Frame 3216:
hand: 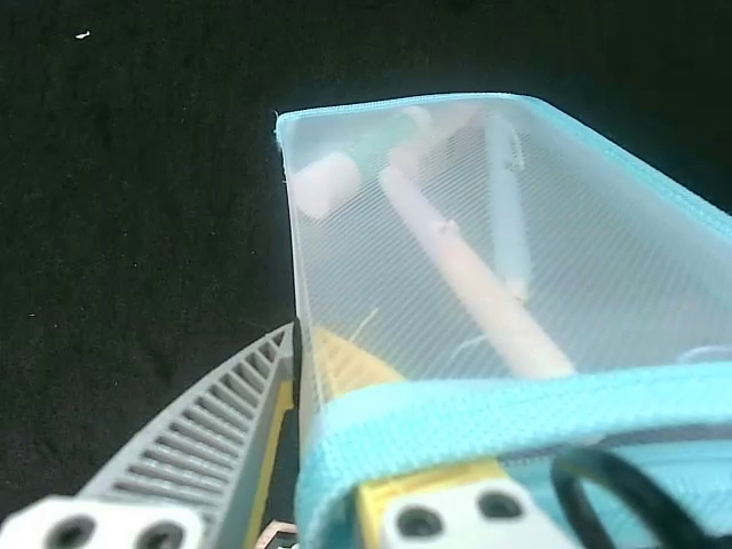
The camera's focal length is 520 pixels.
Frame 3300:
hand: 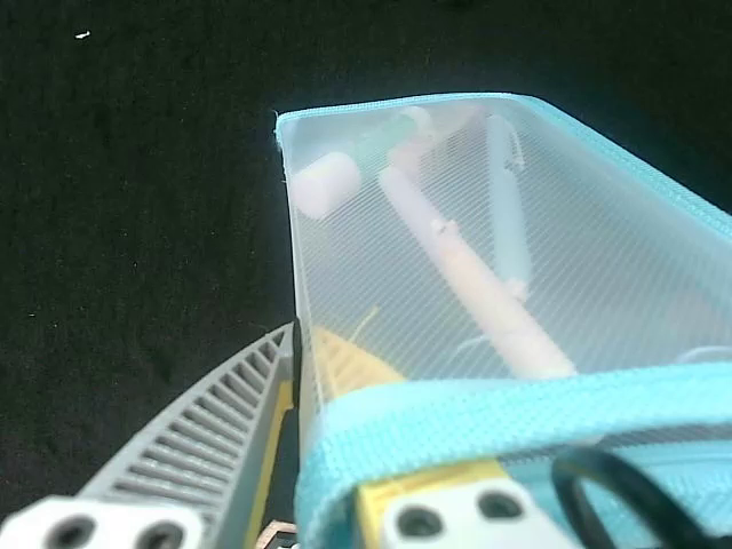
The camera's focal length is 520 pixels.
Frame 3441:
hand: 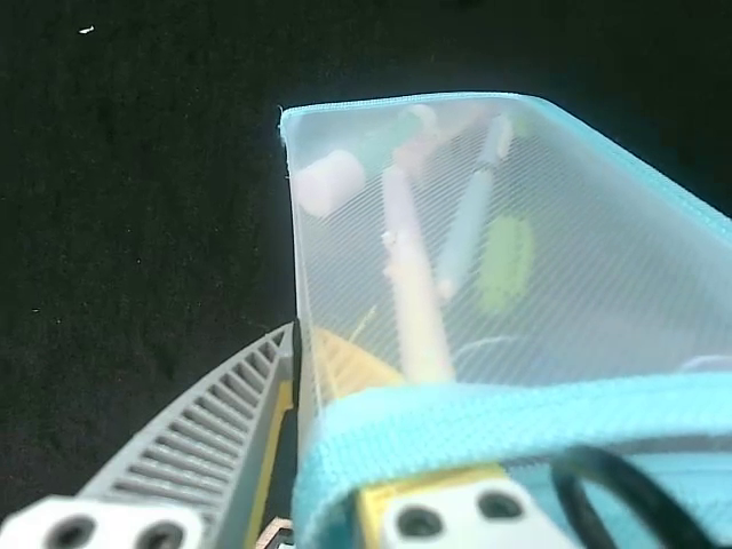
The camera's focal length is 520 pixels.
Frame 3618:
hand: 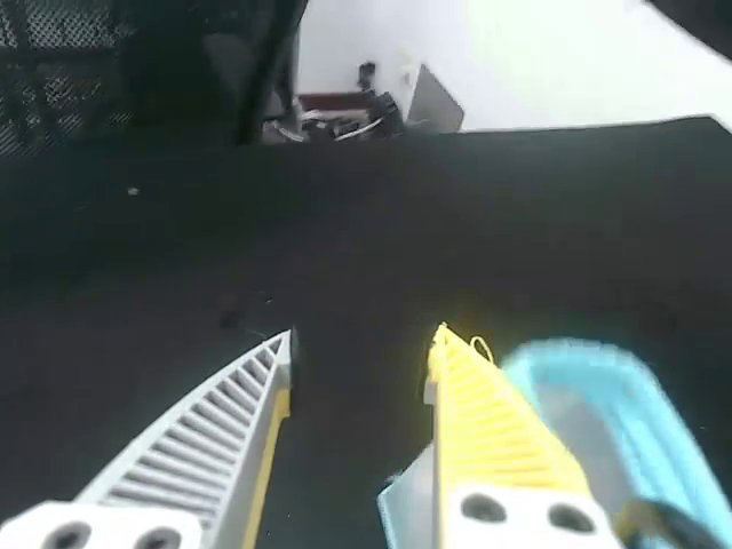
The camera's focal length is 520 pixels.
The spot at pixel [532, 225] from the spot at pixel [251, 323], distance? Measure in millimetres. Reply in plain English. Just about 300 millimeters.
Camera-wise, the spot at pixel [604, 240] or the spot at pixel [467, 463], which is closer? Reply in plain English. That would be the spot at pixel [467, 463].
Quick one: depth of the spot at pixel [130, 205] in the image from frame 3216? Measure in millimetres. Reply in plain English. It's roughly 279 millimeters from the lens.
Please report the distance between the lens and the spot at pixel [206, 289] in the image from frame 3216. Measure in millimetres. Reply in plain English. It's roughly 279 millimeters from the lens.
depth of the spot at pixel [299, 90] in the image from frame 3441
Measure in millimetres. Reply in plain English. Roughly 277 millimeters from the viewpoint.
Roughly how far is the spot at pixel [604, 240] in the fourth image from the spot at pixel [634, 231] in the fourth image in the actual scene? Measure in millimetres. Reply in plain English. Close to 42 millimeters.
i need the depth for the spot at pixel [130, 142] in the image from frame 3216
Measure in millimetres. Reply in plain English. 279 millimeters from the camera.
